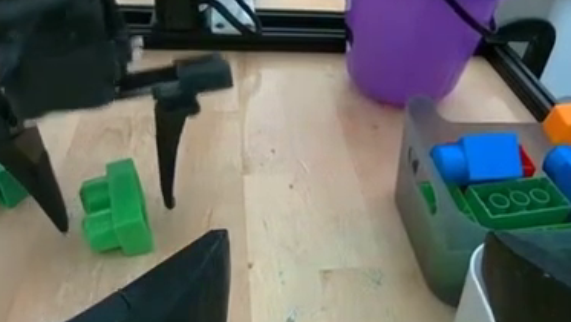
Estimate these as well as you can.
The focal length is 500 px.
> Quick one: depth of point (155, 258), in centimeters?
33 cm.
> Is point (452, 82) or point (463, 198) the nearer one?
Point (463, 198).
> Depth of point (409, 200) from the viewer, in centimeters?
35 cm.
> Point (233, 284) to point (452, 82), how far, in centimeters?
29 cm.
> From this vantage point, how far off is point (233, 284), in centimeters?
32 cm.
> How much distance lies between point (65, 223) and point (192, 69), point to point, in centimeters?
13 cm.
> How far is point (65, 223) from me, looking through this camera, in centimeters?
33 cm.
